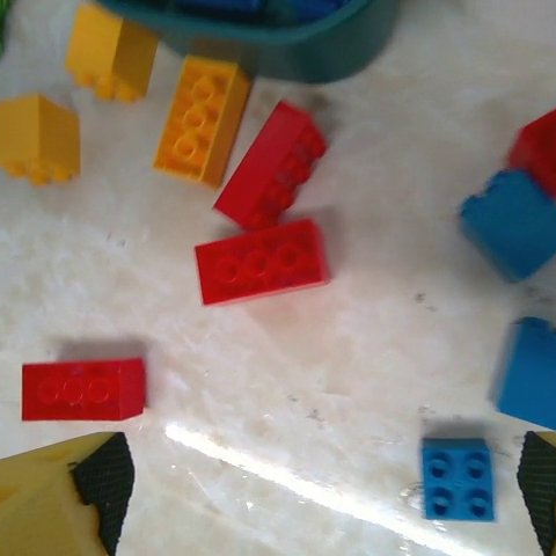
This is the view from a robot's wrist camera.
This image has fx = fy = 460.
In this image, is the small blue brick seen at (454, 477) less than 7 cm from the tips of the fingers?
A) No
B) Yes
A) No
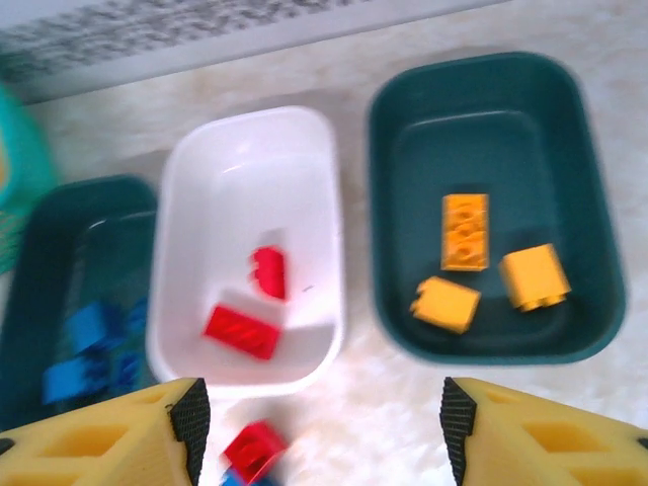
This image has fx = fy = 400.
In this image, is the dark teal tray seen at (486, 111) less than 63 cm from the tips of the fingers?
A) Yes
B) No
A) Yes
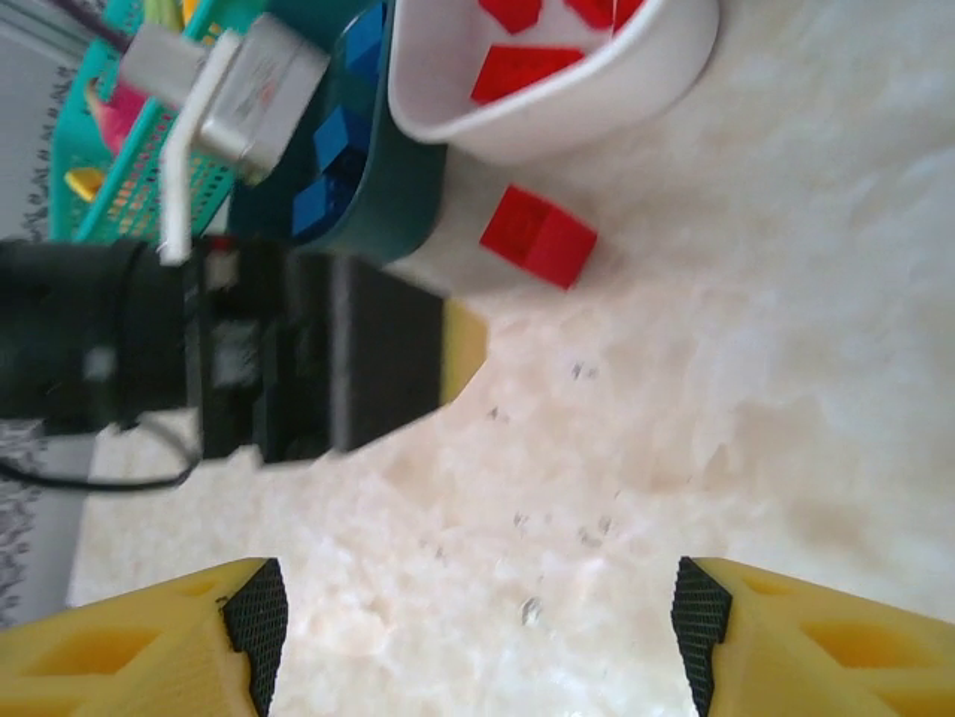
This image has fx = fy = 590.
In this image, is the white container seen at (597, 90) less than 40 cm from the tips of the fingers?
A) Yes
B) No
A) Yes
